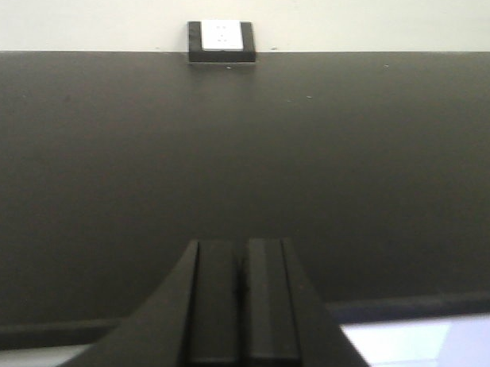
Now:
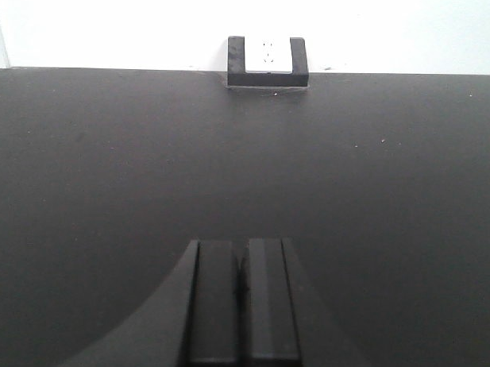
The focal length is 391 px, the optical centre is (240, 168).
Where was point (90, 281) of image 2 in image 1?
[88, 179]
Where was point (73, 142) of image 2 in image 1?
[62, 103]
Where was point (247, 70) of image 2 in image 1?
[204, 48]
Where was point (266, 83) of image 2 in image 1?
[221, 60]
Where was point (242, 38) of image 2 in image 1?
[199, 22]
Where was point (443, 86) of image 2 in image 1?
[366, 59]
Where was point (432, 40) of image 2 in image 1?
[358, 23]
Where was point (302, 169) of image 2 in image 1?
[245, 115]
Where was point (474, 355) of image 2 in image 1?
[343, 204]
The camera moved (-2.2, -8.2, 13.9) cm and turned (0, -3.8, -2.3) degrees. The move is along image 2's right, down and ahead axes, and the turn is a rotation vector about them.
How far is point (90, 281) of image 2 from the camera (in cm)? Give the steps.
Same point in image 1: (88, 179)
Lens distortion: small
With the camera's turn undone = (88, 179) rotated by (0, 3.8, 2.3) degrees = (117, 173)
Shift in y = 173 - 281 = -108 px
Pixels from centre = 173 - 168 = 5 px
Depth = (focal length * move down - pixels from centre * move ahead) / shift = (391 * (-8.2) - 5 * 13.9) / (-108) = (-3206.2 - 69.5) / (-108) = -3275.7 / (-108) = 30.3 cm
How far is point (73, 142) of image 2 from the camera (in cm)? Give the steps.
Same point in image 1: (62, 103)
Lens distortion: small
With the camera's turn undone = (62, 103) rotated by (0, 3.8, 2.3) degrees = (95, 98)
Shift in y = 98 - 142 = -44 px
Pixels from centre = 98 - 168 = -70 px
Depth = (focal length * move down - pixels from centre * move ahead) / shift = (391 * (-8.2) - (-70) * 13.9) / (-44) = (-3206.2 - (-973)) / (-44) = -2233.2 / (-44) = 50.8 cm
